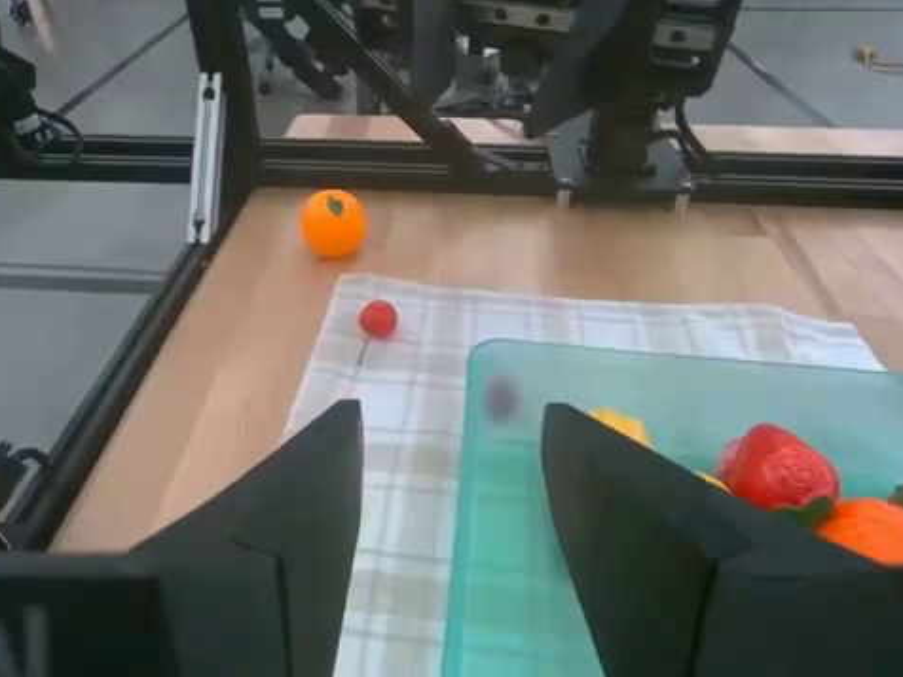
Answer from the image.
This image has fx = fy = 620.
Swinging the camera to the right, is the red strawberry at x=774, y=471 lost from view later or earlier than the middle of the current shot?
later
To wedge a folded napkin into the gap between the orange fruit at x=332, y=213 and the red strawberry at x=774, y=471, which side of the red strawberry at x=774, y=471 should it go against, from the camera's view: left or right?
left
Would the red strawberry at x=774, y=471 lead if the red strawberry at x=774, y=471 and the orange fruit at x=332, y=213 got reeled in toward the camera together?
yes
